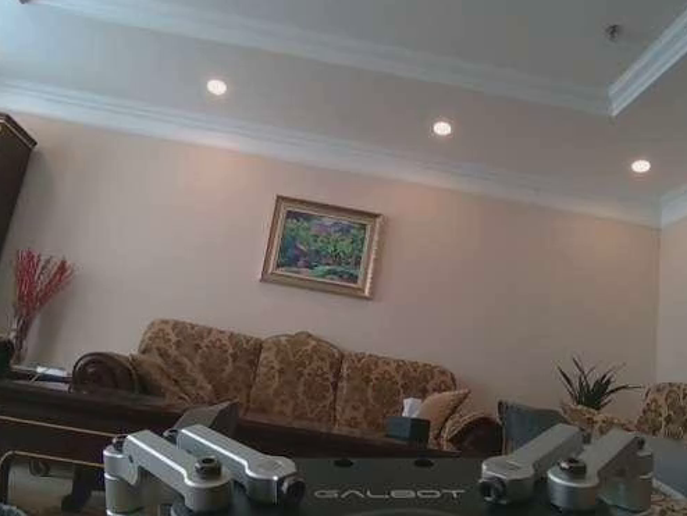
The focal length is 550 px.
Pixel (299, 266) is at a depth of 3.8 metres.
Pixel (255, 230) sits 3.8 metres from the camera.
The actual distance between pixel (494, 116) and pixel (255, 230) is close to 1.8 metres.
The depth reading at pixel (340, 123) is 3.8 metres.
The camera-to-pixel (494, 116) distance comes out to 3.4 metres.
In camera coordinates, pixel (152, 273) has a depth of 3.7 metres.
